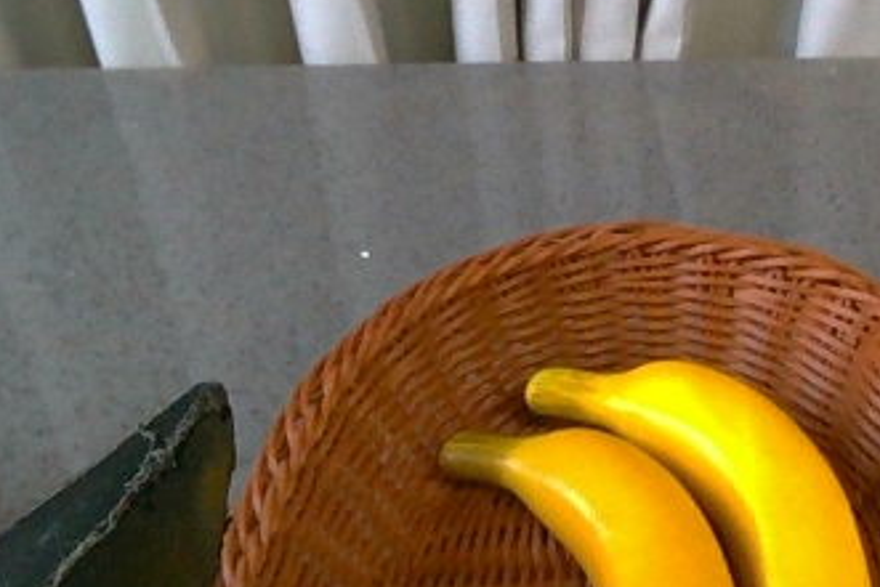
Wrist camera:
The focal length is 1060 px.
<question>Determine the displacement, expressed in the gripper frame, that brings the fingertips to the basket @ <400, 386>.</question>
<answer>72 mm to the left, 174 mm down, 204 mm forward</answer>
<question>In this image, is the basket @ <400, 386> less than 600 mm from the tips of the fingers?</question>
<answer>Yes</answer>
